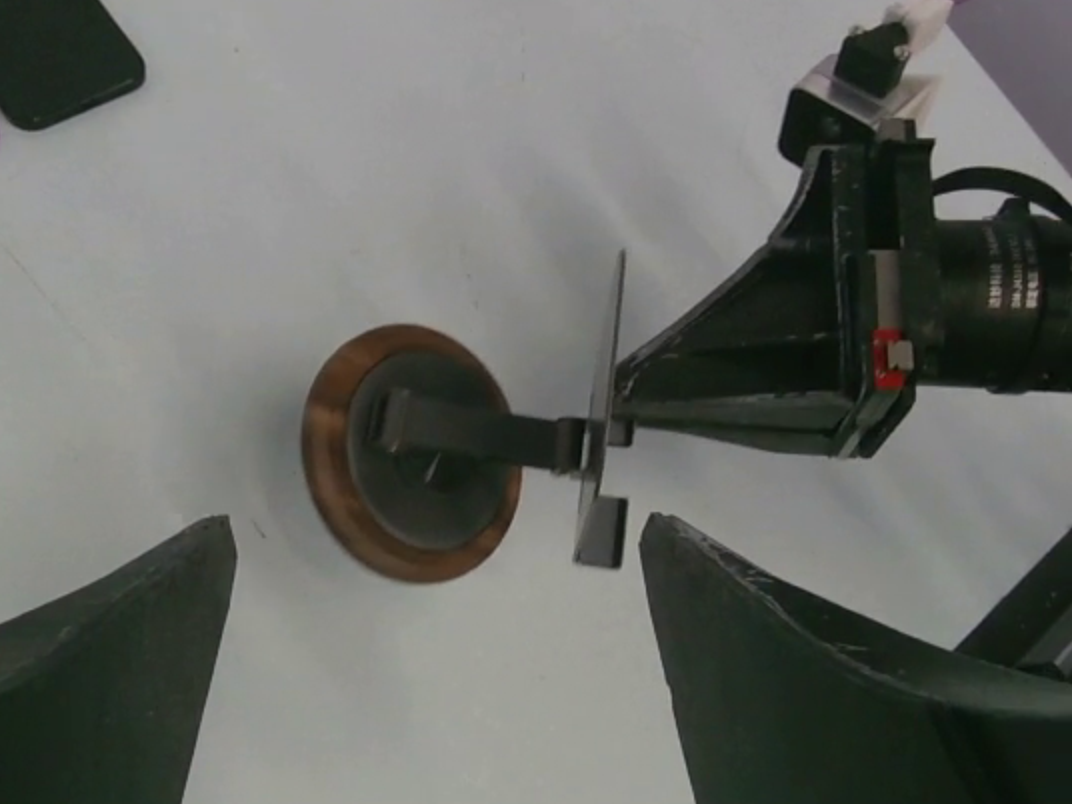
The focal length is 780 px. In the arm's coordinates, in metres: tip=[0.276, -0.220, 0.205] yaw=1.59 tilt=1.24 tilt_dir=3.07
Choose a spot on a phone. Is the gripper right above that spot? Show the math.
Phone: pixel (35, 37)
Where the gripper would land: (318, 620)
Error right in the picture ≈ -0.152 m
Error up in the picture ≈ 0.269 m
Picture right, in the arm's axes = (cos(yaw), sin(yaw)) = (cos(1.59), sin(1.59)) = (-0.019, 1.000)
Picture up, in the arm's axes = (-sin(yaw), cos(yaw)) = (-1.000, -0.019)
Move = error right · picture right + error up · picture up = -0.152 · (-0.019, 1.000) + 0.269 · (-1.000, -0.019) = (-0.266, -0.157) m
Target = tip + move = (0.276, -0.220) + (-0.266, -0.157) = (0.010, -0.377) m
Distance to move = √((-0.266)² + (-0.157)²) = 0.309 m
Lined up (within 0.02 m)? 0.309 ≥ 0.02, so no
